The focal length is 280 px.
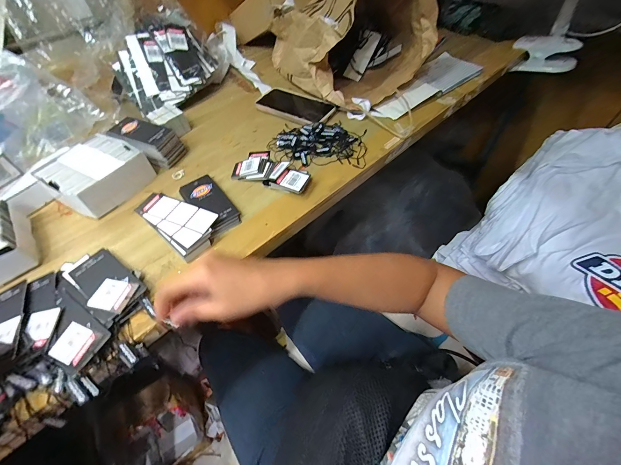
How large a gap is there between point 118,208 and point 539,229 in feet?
2.540

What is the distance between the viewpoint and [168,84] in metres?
0.566

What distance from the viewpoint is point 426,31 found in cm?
53.5

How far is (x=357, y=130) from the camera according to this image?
20.57 inches

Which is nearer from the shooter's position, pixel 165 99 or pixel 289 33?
pixel 165 99

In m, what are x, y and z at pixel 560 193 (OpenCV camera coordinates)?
(0.506, -0.080, 0.574)

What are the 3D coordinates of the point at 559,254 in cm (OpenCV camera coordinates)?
(49.5, 4.3, 56.5)

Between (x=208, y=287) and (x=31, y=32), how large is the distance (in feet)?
2.030

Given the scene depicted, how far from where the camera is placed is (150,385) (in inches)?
35.93

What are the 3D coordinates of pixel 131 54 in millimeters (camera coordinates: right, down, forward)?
(-348, -346, 551)

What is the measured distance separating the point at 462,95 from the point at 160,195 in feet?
1.935

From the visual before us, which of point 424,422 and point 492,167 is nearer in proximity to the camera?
point 424,422

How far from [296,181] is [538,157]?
0.613 metres

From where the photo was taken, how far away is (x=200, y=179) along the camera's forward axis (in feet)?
1.484

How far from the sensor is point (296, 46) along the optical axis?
1.834 ft

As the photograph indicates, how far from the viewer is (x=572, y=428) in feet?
0.574

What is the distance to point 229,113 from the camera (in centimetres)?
58.6

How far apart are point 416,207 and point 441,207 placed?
88mm

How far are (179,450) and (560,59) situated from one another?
143.0cm

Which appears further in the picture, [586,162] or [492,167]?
[492,167]

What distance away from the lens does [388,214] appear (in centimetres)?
105.0

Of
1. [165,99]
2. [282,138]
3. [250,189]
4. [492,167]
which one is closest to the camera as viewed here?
[250,189]

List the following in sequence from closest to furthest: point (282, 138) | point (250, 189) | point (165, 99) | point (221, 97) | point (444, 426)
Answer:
point (444, 426)
point (250, 189)
point (282, 138)
point (165, 99)
point (221, 97)
